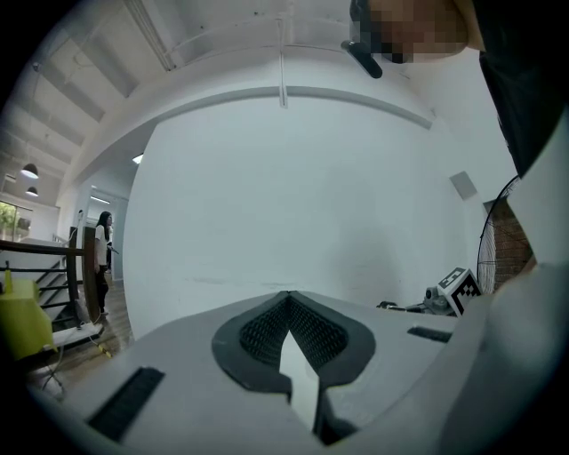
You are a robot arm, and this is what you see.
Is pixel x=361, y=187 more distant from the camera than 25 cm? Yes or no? Yes.
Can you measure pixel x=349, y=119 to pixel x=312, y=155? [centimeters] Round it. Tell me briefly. Measured in 3D, the distance from pixel x=349, y=119 to pixel x=312, y=155 is 40 cm.
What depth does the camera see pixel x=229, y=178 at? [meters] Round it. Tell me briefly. From the lens, pixel x=229, y=178 is about 0.58 m away.
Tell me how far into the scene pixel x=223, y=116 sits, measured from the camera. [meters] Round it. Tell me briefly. From the viewpoint of this photo, pixel x=223, y=116 is 0.64 m away.
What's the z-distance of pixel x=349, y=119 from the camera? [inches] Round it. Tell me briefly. The distance from the camera to pixel x=349, y=119 is 25 in.
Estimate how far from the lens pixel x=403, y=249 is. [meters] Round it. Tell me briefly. The distance from the camera to pixel x=403, y=249 is 0.53 m.
